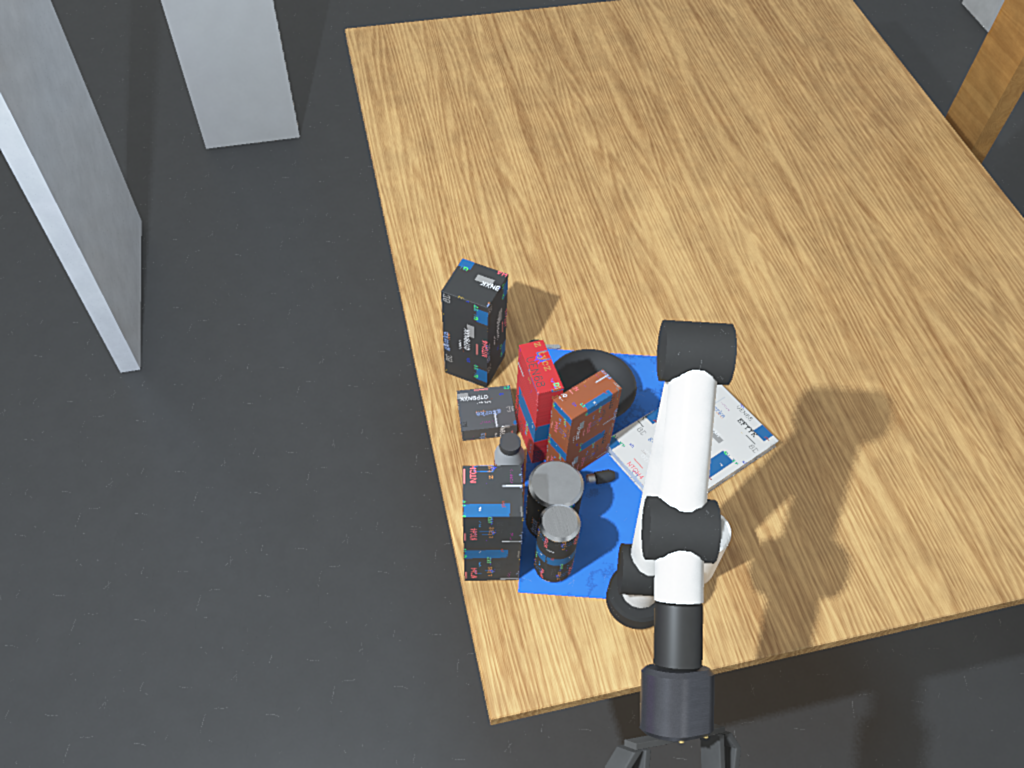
What's the range from the camera to point 615,704?
Around 1.8 m.
What's the range from the camera to the box located at 492,521?
Around 1.1 m.
What's the range from the camera to the can located at 552,490?
Around 1.2 m.
What's the range from the camera to point 528,105?
Around 1.8 m.
What's the range from the camera to point 183,185?
Around 2.7 m.
What's the range from the camera to point 644,449?
Around 1.4 m.
When you look at this picture and think about how far things are from the camera, which would you say is nearer, point 133,27 or point 148,329?
Point 148,329.
Tell me the distance from the viewpoint to point 216,649.
Around 1.9 m.
